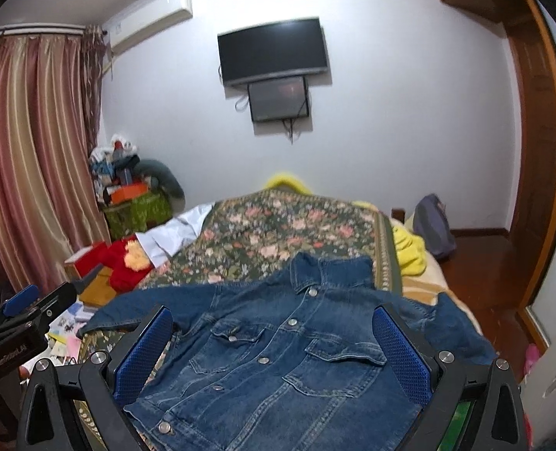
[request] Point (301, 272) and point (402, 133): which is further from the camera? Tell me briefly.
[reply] Point (402, 133), it's more distant.
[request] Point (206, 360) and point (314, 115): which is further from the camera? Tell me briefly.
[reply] Point (314, 115), it's more distant.
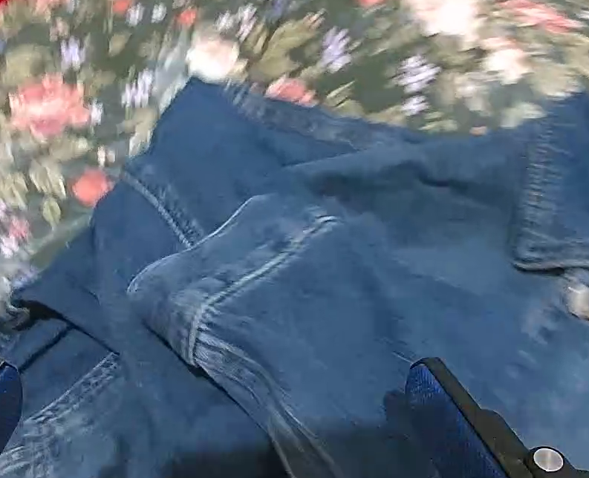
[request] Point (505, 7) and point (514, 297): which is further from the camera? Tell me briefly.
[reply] Point (505, 7), it's more distant.
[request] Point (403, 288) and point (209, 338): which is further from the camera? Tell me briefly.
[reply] Point (403, 288), it's more distant.
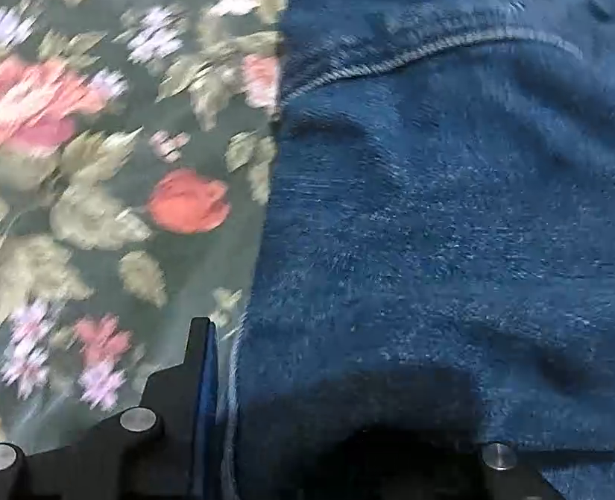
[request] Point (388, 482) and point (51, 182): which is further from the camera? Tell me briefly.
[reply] Point (51, 182), it's more distant.
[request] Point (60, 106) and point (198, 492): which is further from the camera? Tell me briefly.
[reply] Point (60, 106), it's more distant.
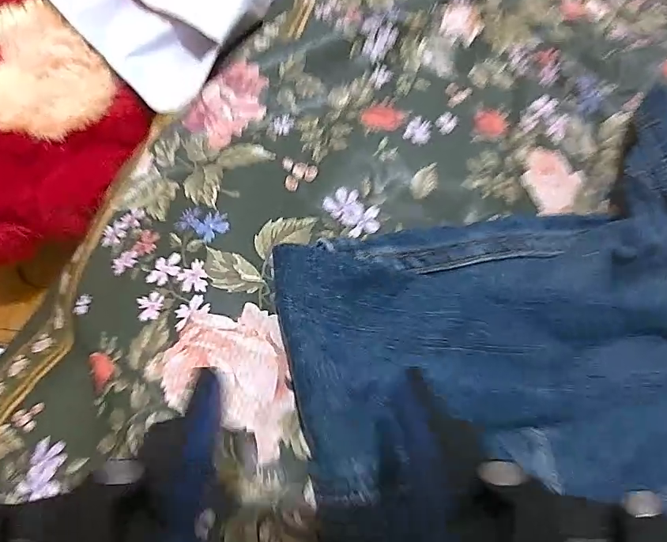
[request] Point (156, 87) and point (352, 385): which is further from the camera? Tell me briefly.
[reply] Point (156, 87), it's more distant.
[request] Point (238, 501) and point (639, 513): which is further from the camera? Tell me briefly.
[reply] Point (238, 501), it's more distant.
